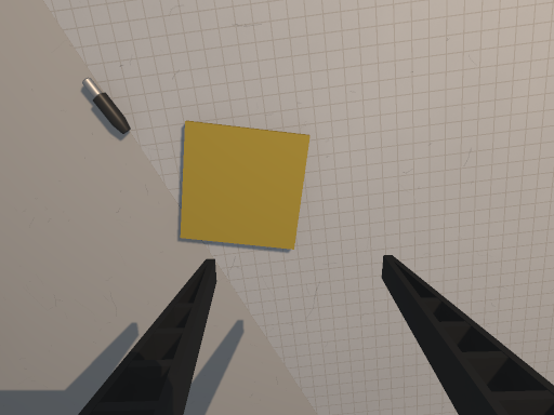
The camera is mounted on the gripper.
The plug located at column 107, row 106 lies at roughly 8 in from the camera.
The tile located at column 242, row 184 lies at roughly 9 in from the camera.
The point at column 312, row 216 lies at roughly 9 in from the camera.
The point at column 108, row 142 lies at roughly 9 in from the camera.
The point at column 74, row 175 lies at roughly 9 in from the camera.
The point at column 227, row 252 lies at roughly 9 in from the camera.
